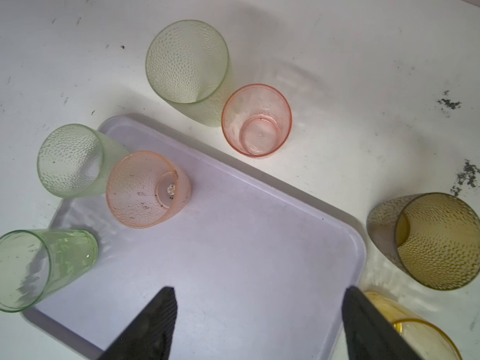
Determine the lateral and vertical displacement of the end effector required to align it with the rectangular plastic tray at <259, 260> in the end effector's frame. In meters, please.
right 0.002, then down 0.153

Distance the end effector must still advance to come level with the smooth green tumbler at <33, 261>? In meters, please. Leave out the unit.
0.149

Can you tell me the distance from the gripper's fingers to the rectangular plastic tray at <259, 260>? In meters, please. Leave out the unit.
0.219

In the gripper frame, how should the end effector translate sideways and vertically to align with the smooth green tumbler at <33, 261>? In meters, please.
left 0.271, then down 0.145

